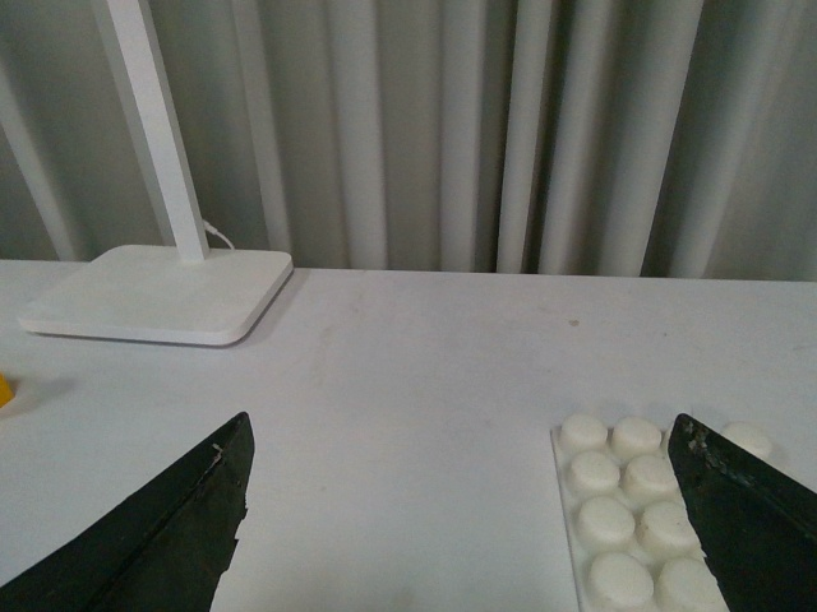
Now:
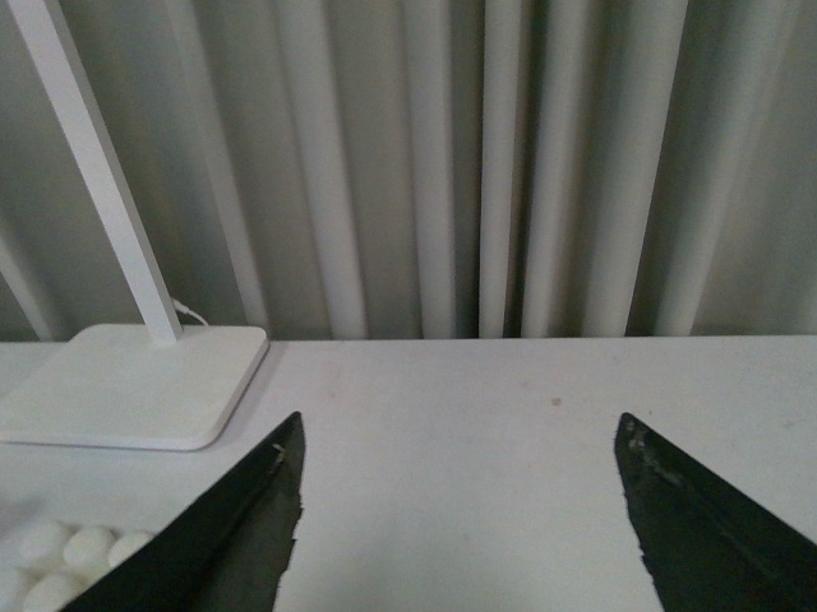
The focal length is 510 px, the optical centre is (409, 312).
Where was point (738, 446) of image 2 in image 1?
[751, 363]
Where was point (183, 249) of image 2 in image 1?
[212, 176]
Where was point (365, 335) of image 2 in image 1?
[385, 271]
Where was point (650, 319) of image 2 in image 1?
[665, 263]
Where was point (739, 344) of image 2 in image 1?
[752, 287]
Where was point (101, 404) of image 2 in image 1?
[131, 305]
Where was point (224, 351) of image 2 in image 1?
[250, 268]
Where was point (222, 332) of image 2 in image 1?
[248, 254]
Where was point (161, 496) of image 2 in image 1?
[191, 381]
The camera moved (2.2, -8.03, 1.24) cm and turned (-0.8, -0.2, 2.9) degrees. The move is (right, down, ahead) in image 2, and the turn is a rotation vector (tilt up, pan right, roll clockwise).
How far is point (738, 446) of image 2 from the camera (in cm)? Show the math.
In image 1: (751, 363)
Lens distortion: small
Without the rotation = (751, 363) rotated by (0.8, 0.2, -2.9) degrees = (755, 339)
Shift in y = 339 - 446 = -107 px
Pixels from centre = 339 - 312 = 27 px
Depth = (focal length * move down - pixels from centre * move ahead) / shift = (510 * (-8.03) - 27 * 1.24) / (-107) = (-4095.3 - 33.48) / (-107) = -4128.78 / (-107) = 38.6 cm
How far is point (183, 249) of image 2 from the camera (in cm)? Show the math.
In image 1: (212, 176)
Lens distortion: small
Without the rotation = (212, 176) rotated by (0.8, 0.2, -2.9) degrees = (206, 179)
Shift in y = 179 - 249 = -70 px
Pixels from centre = 179 - 312 = -133 px
Depth = (focal length * move down - pixels from centre * move ahead) / shift = (510 * (-8.03) - (-133) * 1.24) / (-70) = (-4095.3 - (-164.92)) / (-70) = -3930.38 / (-70) = 56.1 cm
